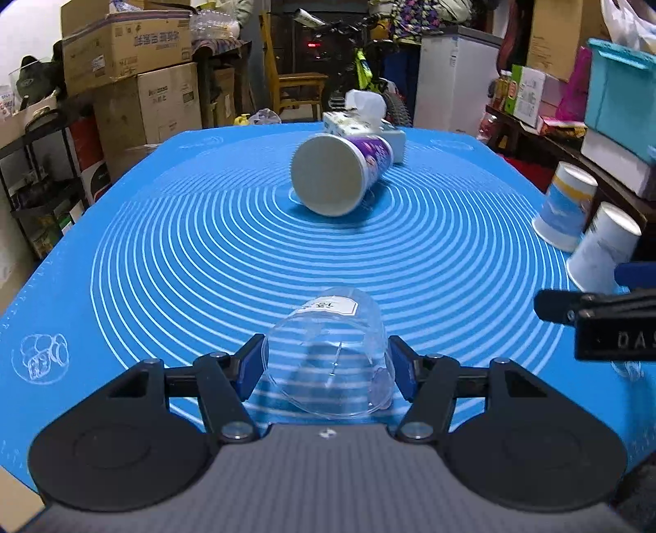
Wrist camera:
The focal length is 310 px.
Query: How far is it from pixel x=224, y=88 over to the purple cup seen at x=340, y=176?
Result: From pixel x=224, y=88 to the purple cup seen at x=340, y=176 it is 149.1 cm.
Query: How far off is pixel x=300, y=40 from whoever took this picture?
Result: Measured from the camera, pixel x=300, y=40 is 231.5 cm away.
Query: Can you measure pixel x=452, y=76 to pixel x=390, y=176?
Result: Measured point to point, pixel x=452, y=76 and pixel x=390, y=176 are 123.5 cm apart.
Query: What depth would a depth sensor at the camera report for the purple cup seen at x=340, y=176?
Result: The purple cup seen at x=340, y=176 has a depth from the camera of 27.1 cm.
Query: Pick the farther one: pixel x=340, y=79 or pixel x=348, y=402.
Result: In this photo, of pixel x=340, y=79 and pixel x=348, y=402, the more distant one is pixel x=340, y=79.
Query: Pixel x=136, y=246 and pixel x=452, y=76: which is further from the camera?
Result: When pixel x=136, y=246 and pixel x=452, y=76 are compared by camera distance, the farther is pixel x=452, y=76.
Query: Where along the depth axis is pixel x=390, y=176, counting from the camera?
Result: The distance from the camera to pixel x=390, y=176 is 38.3 cm.
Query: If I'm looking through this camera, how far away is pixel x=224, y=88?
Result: In this image, the depth of pixel x=224, y=88 is roughly 135.2 cm.
